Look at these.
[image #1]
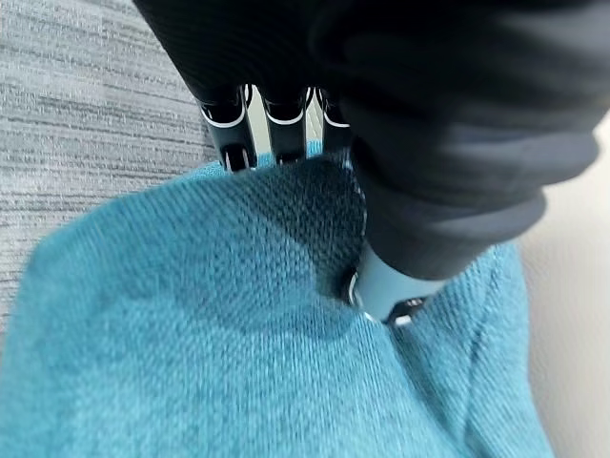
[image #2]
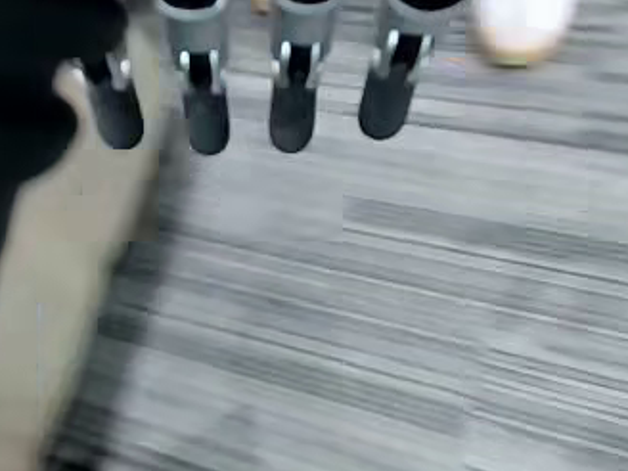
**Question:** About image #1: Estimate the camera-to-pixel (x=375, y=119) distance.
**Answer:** It's roughly 61 mm from the lens.

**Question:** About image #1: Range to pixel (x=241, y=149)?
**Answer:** 147 mm or so.

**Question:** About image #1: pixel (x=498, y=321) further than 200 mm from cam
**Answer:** No

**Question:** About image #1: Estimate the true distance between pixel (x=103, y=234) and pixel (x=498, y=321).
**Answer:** They're about 185 mm apart.

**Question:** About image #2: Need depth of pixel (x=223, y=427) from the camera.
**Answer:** Roughly 581 mm from the viewpoint.

